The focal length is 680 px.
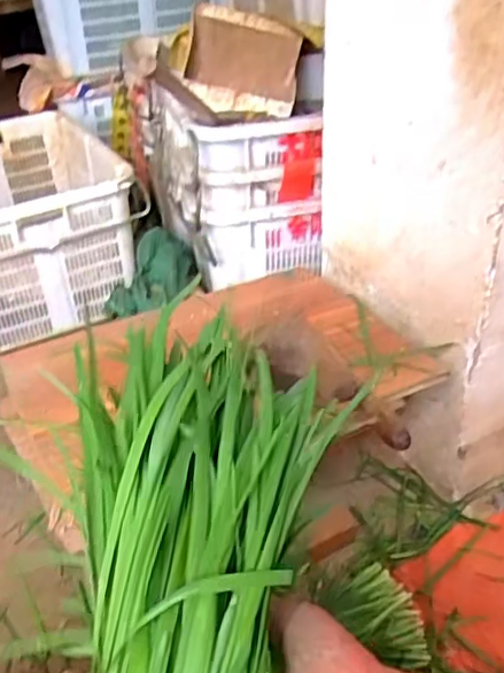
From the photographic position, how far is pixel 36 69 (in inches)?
87.04

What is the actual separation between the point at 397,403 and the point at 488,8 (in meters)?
0.462

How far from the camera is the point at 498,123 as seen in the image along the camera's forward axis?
81.2 cm

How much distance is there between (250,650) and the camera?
29.7 cm

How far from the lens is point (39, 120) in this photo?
1.884 meters

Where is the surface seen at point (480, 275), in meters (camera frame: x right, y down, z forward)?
(0.292, -0.077, 0.907)

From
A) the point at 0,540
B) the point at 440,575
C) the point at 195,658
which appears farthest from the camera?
the point at 0,540

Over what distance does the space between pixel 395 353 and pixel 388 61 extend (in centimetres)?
44.7

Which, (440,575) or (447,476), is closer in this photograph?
(440,575)

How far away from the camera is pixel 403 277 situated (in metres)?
1.030

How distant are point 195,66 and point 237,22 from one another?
0.154 meters

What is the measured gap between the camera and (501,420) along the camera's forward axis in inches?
41.94

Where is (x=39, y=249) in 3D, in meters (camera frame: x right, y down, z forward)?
(-0.444, -0.180, 1.421)

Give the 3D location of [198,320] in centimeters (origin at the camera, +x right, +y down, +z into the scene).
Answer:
(-8.5, -2.3, 106.8)

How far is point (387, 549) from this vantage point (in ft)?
3.381

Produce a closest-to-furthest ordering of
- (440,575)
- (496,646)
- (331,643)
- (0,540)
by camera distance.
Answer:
1. (331,643)
2. (496,646)
3. (440,575)
4. (0,540)

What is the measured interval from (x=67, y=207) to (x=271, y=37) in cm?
54.0

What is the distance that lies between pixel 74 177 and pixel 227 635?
182.3 centimetres

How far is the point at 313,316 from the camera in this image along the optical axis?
1.048 meters

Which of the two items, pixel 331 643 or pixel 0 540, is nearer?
pixel 331 643

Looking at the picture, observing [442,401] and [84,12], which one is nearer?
[442,401]

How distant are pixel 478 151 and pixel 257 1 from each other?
1.178 metres

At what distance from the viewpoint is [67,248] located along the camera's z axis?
1.449m
